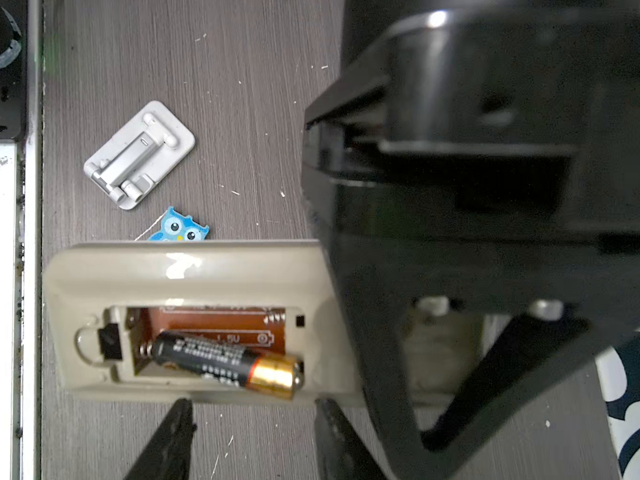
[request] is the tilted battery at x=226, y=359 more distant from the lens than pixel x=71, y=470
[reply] No.
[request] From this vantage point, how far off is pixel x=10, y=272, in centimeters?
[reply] 25.6 cm.
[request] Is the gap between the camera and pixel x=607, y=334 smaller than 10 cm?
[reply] Yes.
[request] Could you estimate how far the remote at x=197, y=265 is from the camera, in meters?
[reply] 0.082 m.
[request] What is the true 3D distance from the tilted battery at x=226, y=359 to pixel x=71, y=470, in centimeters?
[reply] 32.0 cm.
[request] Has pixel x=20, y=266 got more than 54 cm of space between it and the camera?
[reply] No.
